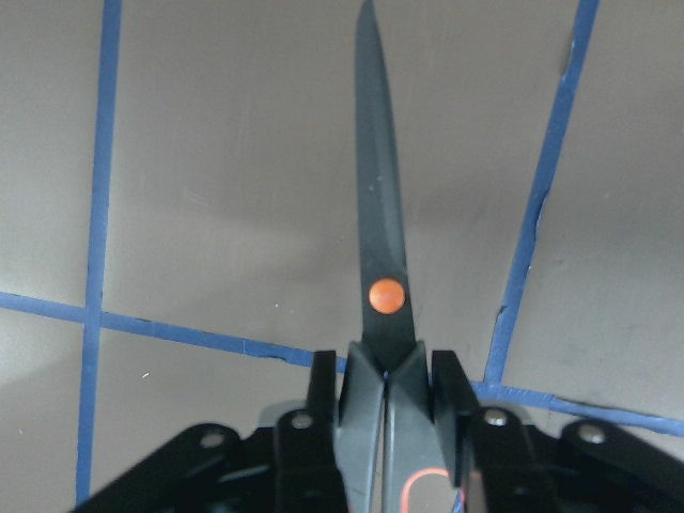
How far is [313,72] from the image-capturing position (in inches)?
10.28

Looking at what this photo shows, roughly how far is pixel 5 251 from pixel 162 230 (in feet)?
0.313

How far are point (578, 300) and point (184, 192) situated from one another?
8.98 inches

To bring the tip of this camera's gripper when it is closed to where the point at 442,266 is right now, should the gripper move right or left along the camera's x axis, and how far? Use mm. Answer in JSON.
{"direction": "right", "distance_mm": 40}

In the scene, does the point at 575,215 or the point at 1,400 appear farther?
the point at 1,400

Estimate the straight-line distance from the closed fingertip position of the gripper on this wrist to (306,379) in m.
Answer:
0.146

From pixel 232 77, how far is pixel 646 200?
9.06 inches

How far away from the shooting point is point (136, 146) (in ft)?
0.895

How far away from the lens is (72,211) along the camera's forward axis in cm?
28.2

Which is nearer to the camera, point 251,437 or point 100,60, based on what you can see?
point 251,437

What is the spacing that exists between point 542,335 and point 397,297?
176mm

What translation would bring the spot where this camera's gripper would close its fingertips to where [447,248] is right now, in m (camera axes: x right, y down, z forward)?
(0.042, -0.042, 0.118)

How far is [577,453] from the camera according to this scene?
10.2 cm

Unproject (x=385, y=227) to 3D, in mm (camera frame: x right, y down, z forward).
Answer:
(10, -8, 140)

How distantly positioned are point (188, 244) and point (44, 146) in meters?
0.095

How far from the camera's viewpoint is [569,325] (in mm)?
283

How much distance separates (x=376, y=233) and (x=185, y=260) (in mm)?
176

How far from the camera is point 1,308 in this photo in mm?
296

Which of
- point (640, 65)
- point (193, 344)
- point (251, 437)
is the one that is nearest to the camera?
point (251, 437)

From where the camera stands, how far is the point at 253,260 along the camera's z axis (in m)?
0.283

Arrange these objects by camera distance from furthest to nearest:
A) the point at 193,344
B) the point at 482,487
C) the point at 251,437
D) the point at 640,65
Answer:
the point at 193,344 → the point at 640,65 → the point at 251,437 → the point at 482,487

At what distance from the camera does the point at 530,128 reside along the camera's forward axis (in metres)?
0.263

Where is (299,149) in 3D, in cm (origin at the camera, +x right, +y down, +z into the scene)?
(-2.7, -5.7, 26.9)

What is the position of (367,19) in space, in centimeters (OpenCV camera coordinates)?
(0.5, -6.6, 14.1)

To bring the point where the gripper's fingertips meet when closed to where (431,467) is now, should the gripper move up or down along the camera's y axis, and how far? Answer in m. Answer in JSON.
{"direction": "down", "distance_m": 0.024}

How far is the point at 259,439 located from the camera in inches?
4.34
